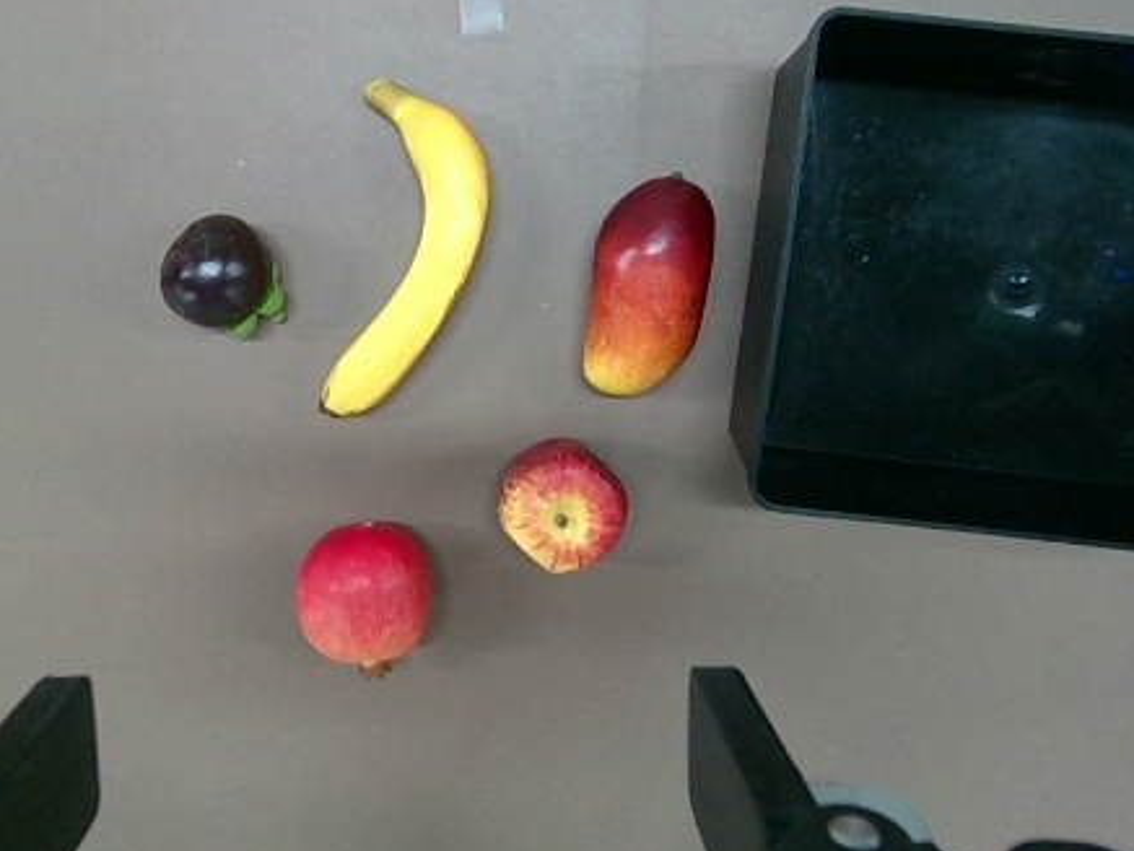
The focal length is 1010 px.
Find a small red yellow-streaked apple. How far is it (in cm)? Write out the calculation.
Pixel: (561, 496)
Endpoints: (514, 458), (608, 552)
Size in the image = sqrt((608 - 514)^2 + (552 - 458)^2) = 133 px
True size: about 7.0 cm
Depth = focal length * true size / size in the image = 1010 * 7.0 / 133 = 53.2 cm
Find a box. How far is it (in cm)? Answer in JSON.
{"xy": [1015, 310], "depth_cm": 56.7}
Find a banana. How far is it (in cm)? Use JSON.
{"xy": [445, 154], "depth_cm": 54.4}
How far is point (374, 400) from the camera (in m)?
0.569
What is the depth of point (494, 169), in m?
0.574
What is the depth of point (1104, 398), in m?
0.569
